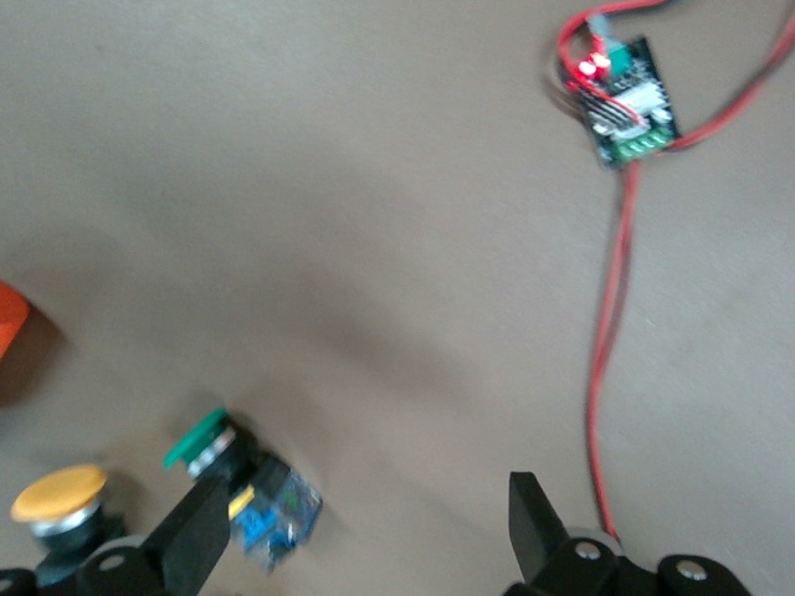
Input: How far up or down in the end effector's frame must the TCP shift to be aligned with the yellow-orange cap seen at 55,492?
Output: Down by 4.1 cm.
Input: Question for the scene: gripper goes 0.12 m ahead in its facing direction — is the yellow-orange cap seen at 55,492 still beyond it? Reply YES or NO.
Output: NO.
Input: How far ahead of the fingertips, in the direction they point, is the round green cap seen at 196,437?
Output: 6.8 cm.
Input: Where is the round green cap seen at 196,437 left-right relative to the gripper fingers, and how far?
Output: Left by 8.9 cm.
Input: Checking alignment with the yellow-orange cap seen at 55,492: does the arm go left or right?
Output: Left.
